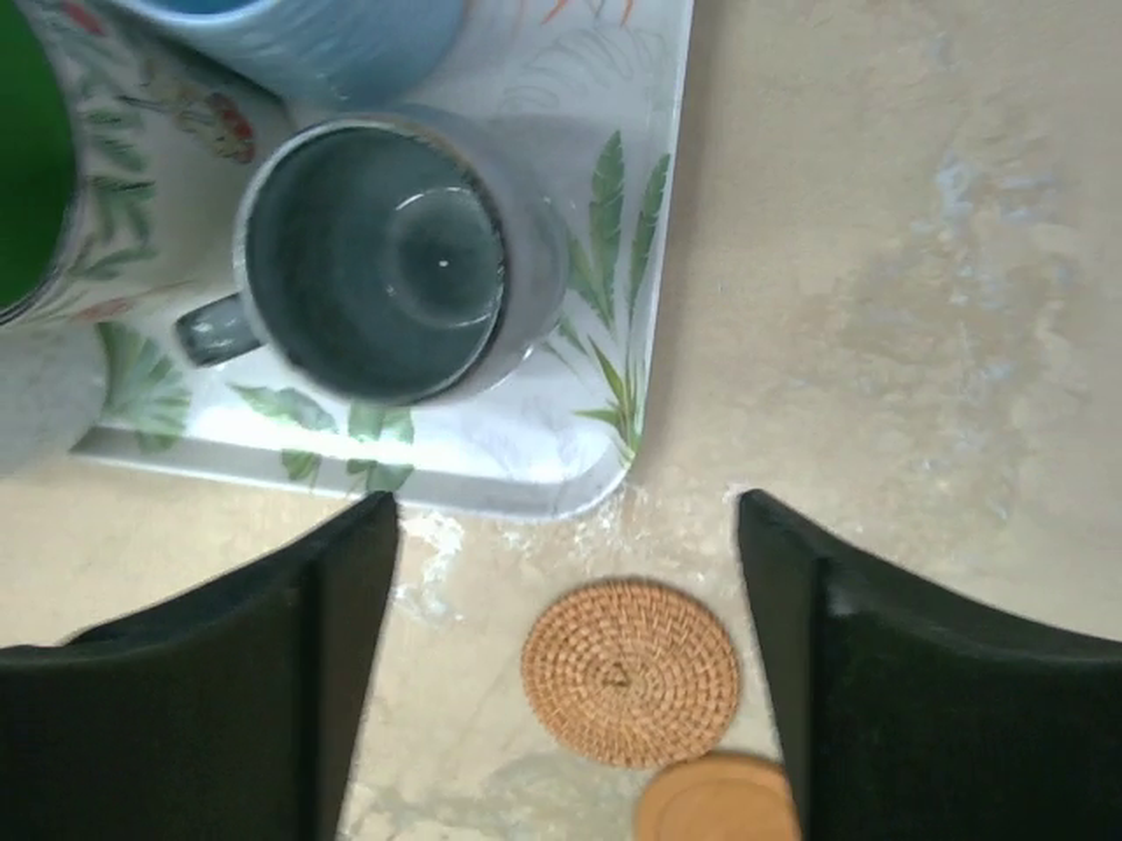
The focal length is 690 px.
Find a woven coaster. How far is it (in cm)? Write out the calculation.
Location: (628, 661)
Opposite edges: (523, 673), (738, 673)
Apparent size = 738 - 523 = 215 px
Actual size ~ 9.9 cm
Distance from the camera = focal length * actual size / apparent size = 690 * 9.9 / 215 = 31.8 cm
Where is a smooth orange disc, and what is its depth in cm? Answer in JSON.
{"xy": [714, 798], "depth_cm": 32.4}
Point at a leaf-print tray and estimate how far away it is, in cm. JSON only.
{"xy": [579, 86], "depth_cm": 25.1}
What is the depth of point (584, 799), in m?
0.342
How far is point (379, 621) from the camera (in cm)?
13.5
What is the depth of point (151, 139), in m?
0.189
